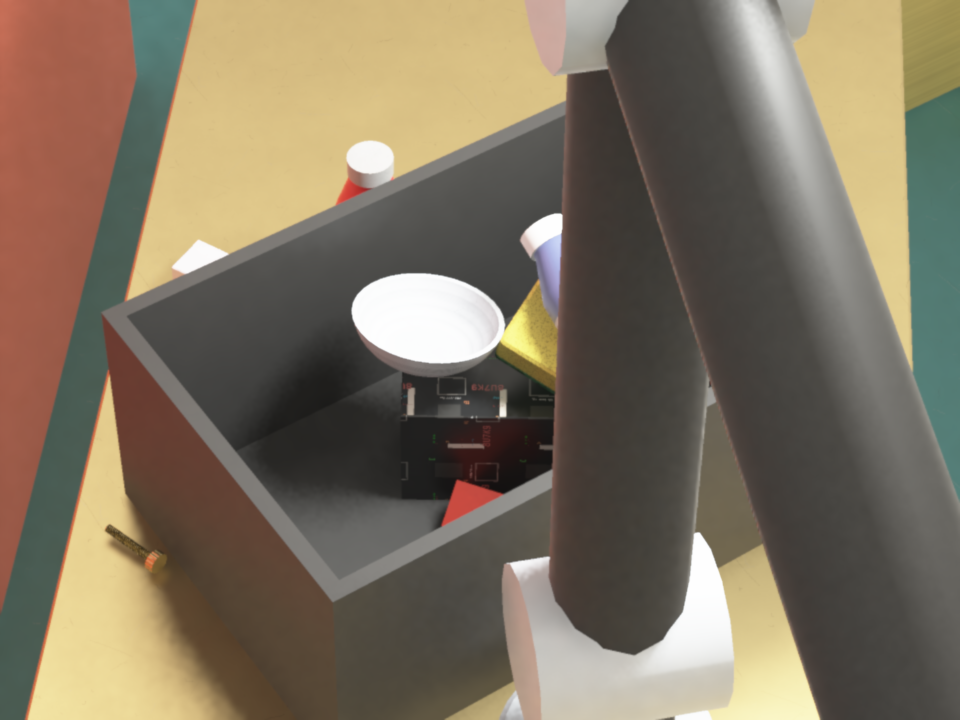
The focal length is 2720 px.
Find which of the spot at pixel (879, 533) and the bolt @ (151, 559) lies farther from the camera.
The bolt @ (151, 559).

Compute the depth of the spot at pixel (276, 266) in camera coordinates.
1.68 m.

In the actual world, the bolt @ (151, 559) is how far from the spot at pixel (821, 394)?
0.75 m.

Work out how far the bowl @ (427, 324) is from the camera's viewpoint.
1.70 m.

